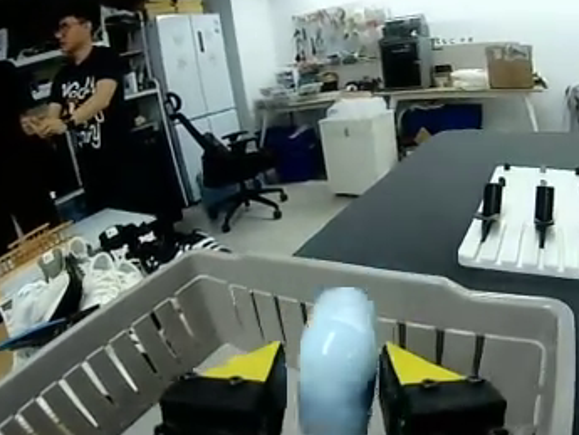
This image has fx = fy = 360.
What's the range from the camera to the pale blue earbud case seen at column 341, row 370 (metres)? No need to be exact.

0.08 metres

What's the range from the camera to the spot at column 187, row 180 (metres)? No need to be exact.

3.31 metres

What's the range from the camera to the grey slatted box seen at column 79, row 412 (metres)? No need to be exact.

0.17 metres

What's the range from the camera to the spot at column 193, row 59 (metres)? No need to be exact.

3.19 metres

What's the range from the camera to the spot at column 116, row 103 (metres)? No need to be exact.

1.51 metres

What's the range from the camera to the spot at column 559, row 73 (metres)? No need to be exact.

2.19 metres

